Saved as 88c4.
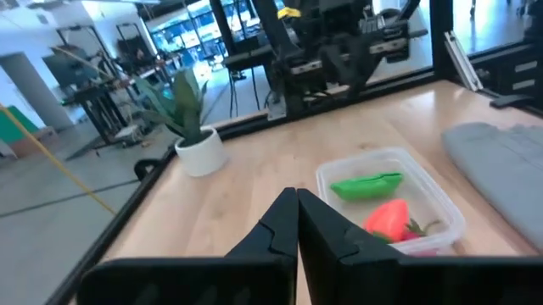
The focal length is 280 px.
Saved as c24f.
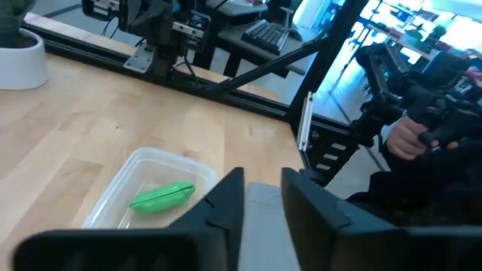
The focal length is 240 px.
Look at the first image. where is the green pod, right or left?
Right.

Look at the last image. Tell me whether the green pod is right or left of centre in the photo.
Left.

